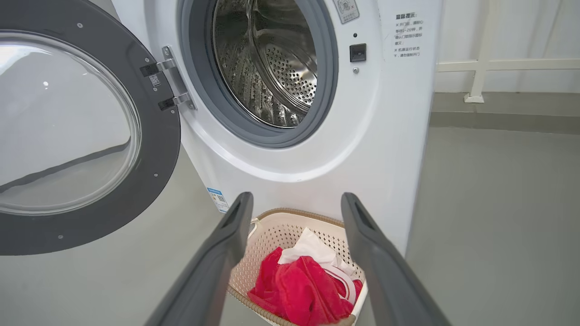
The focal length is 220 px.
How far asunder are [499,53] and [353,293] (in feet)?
3.833

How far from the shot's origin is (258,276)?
0.558 meters

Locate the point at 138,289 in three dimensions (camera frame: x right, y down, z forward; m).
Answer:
(-0.435, 0.304, 0.632)

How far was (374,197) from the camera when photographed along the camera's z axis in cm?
41.5

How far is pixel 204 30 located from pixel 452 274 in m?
0.747

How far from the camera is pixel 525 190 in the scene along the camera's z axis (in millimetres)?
624

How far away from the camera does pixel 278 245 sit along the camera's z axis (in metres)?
0.608

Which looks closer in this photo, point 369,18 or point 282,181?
point 369,18

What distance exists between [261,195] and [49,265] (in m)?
0.903

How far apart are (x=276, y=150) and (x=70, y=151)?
0.386 meters

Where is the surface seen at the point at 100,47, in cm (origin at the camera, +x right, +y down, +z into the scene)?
(-33.4, -24.2, 37.7)

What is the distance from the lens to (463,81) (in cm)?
100.8

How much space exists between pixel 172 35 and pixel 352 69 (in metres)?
0.372

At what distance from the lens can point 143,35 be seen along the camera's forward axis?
443mm

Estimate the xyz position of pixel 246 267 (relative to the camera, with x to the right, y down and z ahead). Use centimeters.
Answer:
(-9.9, 19.5, 51.8)

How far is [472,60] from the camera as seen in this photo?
90.6 centimetres

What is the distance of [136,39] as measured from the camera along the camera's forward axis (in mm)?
415

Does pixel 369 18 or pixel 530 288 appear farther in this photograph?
pixel 530 288

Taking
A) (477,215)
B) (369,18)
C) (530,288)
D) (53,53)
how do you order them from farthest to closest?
(477,215) → (530,288) → (53,53) → (369,18)

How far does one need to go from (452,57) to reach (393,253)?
1.286 m

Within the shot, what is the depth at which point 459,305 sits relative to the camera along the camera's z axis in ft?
1.428

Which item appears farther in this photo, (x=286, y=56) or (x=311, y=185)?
(x=286, y=56)

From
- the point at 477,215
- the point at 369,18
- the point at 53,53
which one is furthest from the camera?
the point at 477,215
